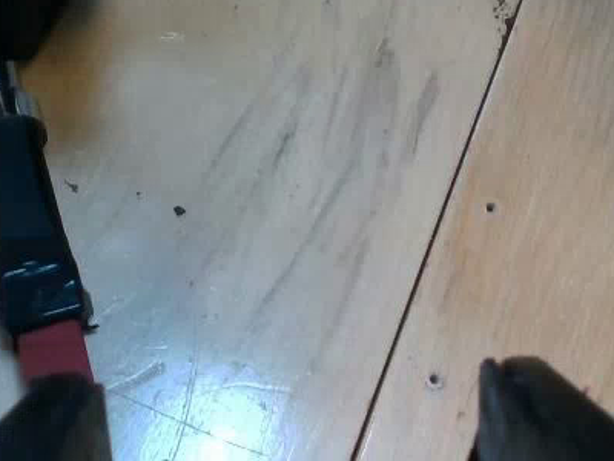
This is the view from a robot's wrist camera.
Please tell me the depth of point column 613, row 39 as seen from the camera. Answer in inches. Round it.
15 inches, roughly.
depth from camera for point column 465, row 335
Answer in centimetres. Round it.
Roughly 33 centimetres.
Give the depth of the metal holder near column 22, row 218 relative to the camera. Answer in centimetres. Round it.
29 centimetres.
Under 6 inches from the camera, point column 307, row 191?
No.
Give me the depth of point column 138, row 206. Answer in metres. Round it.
The camera is 0.32 metres from point column 138, row 206.
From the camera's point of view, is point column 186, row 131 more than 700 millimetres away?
No.
